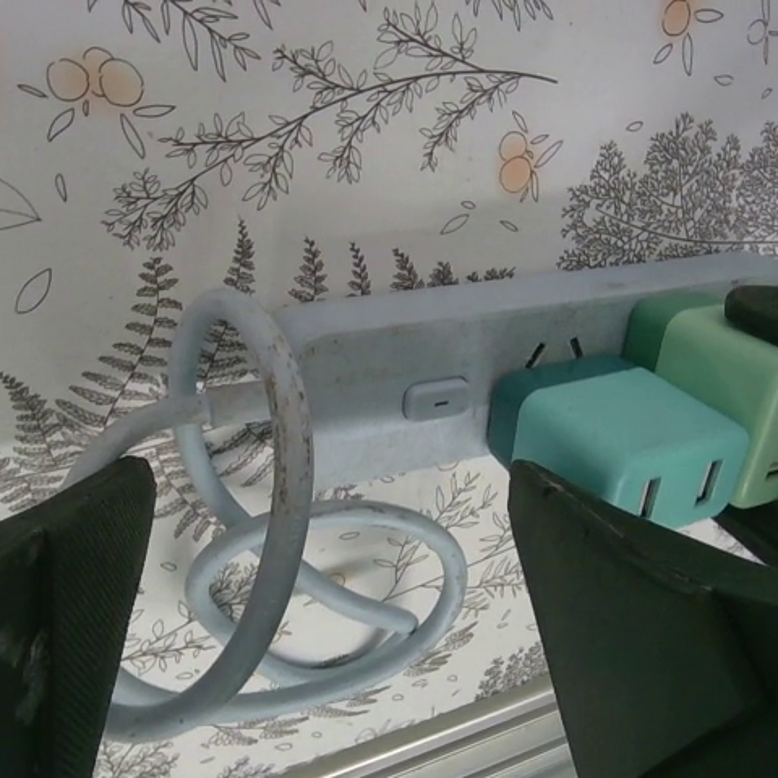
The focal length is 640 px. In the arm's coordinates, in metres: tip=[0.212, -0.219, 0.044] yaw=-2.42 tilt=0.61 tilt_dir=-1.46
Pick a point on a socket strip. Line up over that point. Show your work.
Socket strip: pixel (402, 368)
Spot straight below the gripper: (314, 453)
Error right in the picture ≈ 0.022 m
Error up in the picture ≈ 0.019 m
Picture right, in the arm's axes = (cos(yaw), sin(yaw)) = (cos(-2.42), sin(-2.42)) = (-0.751, -0.661)
Picture up, in the arm's axes = (-sin(yaw), cos(yaw)) = (0.661, -0.751)
Move = error right · picture right + error up · picture up = 0.022 · (-0.751, -0.661) + 0.019 · (0.661, -0.751) = (-0.004, -0.029) m
Target = tip + move = (0.212, -0.219) + (-0.004, -0.029) = (0.208, -0.248) m
Distance to move = √((-0.004)² + (-0.029)²) = 0.029 m
Lined up already (within 0.02 m)? 0.029 ≥ 0.02, so no
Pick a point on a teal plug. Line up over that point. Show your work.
Teal plug: pixel (626, 436)
Spot straight below the gripper: (314, 453)
Error right in the picture ≈ 0.057 m
Error up in the picture ≈ 0.012 m
Picture right, in the arm's axes = (cos(yaw), sin(yaw)) = (cos(-2.42), sin(-2.42)) = (-0.751, -0.661)
Picture up, in the arm's axes = (-sin(yaw), cos(yaw)) = (0.661, -0.751)
Move = error right · picture right + error up · picture up = 0.057 · (-0.751, -0.661) + 0.012 · (0.661, -0.751) = (-0.035, -0.047) m
Target = tip + move = (0.212, -0.219) + (-0.035, -0.047) = (0.177, -0.266) m
Distance to move = √((-0.035)² + (-0.047)²) = 0.059 m
Lined up already (within 0.02 m)? 0.059 ≥ 0.02, so no
